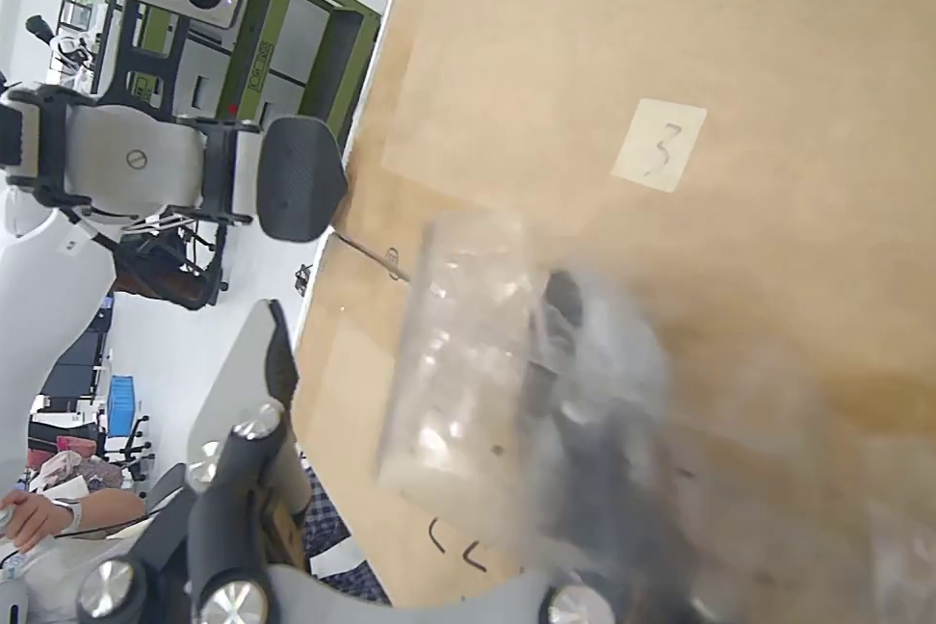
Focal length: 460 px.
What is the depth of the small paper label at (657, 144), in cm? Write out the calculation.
Physical size ≈ 2.1 cm
Endpoints: (642, 186), (674, 102)
Apparent size = √((674 − 642)² + (186 − 102)²) = 90 px
Distance from the camera = focal length × physical size ÷ apparent size = 460 × 2.1 ÷ 90 = 10.7 cm
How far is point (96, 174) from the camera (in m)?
0.20
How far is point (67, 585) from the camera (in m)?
0.74
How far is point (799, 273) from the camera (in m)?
0.08
